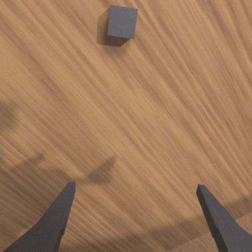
In gripper coordinates, the vertical delta from the gripper's pointing axis to the cube seen at x=122, y=21 is 9.2 centimeters up.
The side offset from the fingertips to the cube seen at x=122, y=21 works out to 0.9 centimeters left.
Along the gripper's pointing direction, the cube seen at x=122, y=21 lies ahead of the fingertips by 8.9 centimeters.
